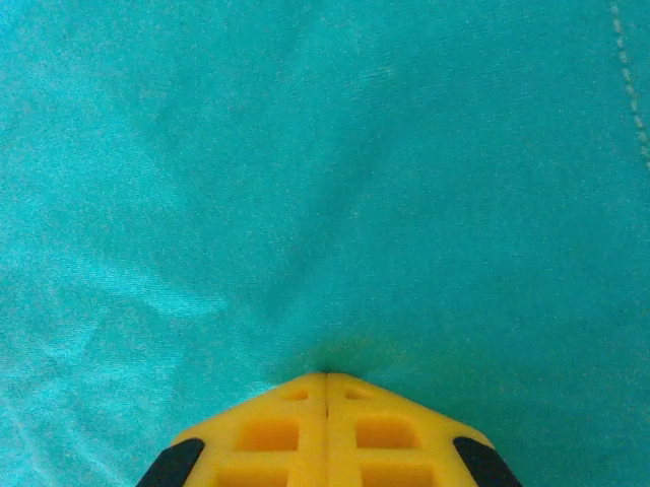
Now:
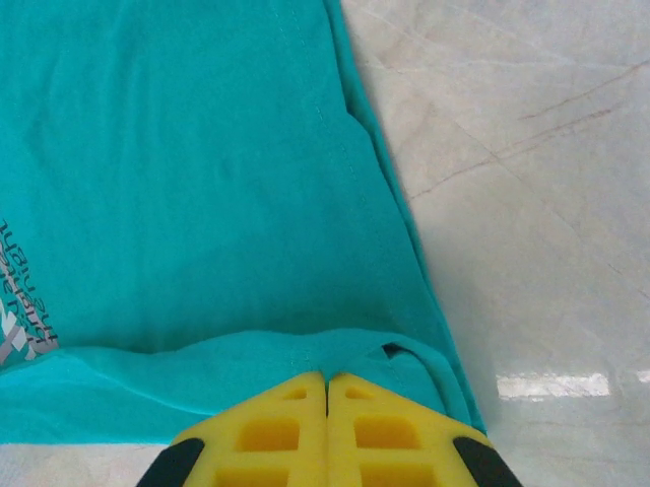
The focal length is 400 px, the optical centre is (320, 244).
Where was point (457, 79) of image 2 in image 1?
out of view
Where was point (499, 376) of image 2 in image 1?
out of view
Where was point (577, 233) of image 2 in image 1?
out of view
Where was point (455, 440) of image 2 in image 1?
on the gripper
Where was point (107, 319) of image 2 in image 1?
out of view
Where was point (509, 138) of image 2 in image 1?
out of view
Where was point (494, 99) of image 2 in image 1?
out of view
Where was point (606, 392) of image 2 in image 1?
out of view
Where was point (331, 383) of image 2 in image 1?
moved
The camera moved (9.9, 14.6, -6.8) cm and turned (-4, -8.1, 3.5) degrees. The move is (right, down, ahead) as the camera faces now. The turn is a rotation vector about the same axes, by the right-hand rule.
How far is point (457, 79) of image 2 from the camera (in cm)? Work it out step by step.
Match in image 1: out of view, so can't triangulate
Depth by eye ≈ 11.8 cm
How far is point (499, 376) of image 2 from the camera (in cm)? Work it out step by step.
Match in image 1: out of view, so can't triangulate
Depth by eye ≈ 13.7 cm
